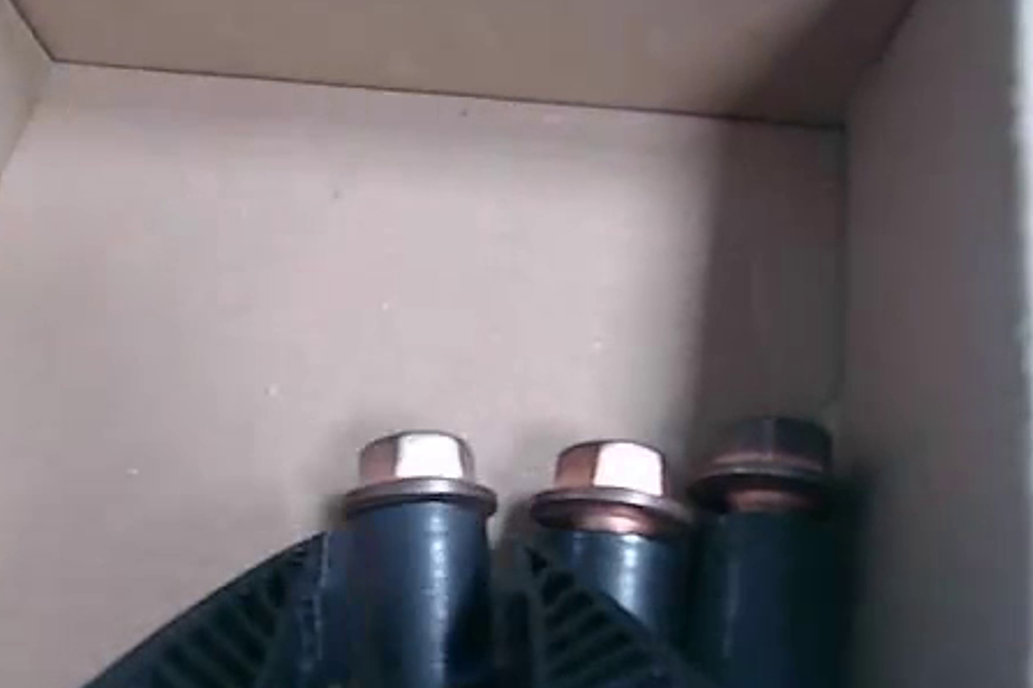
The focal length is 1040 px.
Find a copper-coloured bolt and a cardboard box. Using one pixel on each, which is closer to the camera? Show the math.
Copper-coloured bolt: pixel (611, 488), depth ≈ 13.1 cm
Cardboard box: pixel (749, 178), depth ≈ 16.2 cm
Compare the depths: 13.1 < 16.2
Closer to the camera: copper-coloured bolt
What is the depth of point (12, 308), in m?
0.165
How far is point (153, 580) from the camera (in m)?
0.146
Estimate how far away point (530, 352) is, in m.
0.153
